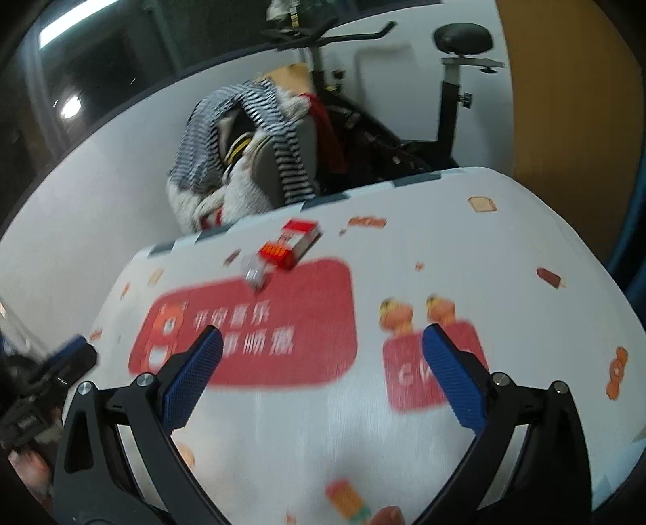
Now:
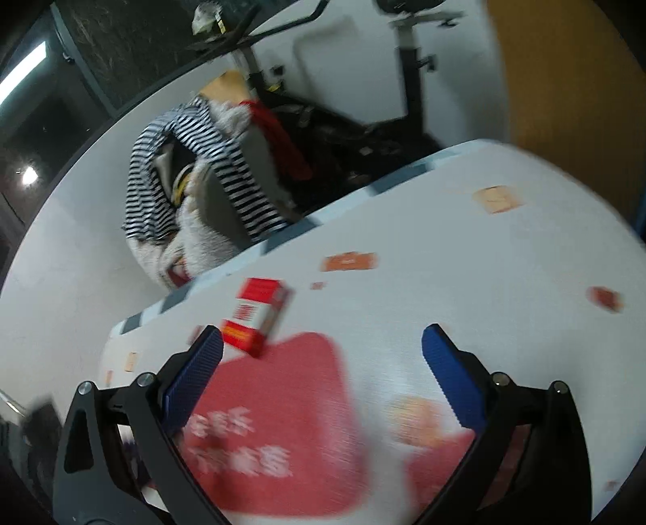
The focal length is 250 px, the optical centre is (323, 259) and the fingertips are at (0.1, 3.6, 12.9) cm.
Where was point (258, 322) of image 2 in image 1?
[294, 247]
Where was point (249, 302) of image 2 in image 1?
[291, 233]
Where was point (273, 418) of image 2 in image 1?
[289, 310]
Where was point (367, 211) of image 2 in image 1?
[388, 196]
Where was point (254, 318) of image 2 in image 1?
[292, 244]
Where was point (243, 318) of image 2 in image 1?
[283, 243]
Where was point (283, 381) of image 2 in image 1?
[304, 285]
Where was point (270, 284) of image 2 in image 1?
[310, 223]
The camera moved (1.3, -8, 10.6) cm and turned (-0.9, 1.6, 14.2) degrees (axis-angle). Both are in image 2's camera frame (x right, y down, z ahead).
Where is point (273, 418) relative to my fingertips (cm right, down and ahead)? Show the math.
Match in image 1: (289, 310)
Lens distortion: too large to triangulate
Depth by eye ≈ 18.8 cm
Right of the camera ≈ -4.5 cm
Down from the camera ≈ 14.3 cm
From the fingertips = (right, down, depth) - fingertips = (-4.5, 14.3, 18.8) - (0.1, 3.6, 12.9) = (-4.6, 10.7, 5.9) cm
Is that point where the fingertips would close? no
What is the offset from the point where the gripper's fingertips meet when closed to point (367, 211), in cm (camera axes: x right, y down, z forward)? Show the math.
Match in image 1: (388, 196)
Lens distortion: too large to triangulate
Depth by eye ≈ 31.2 cm
Right of the camera ≈ 5.6 cm
Down from the camera ≈ -6.1 cm
From the fingertips = (right, down, depth) - fingertips = (5.6, -6.1, 31.2) - (0.1, 3.6, 12.9) = (5.5, -9.7, 18.3) cm
Is that point where the fingertips would close? no
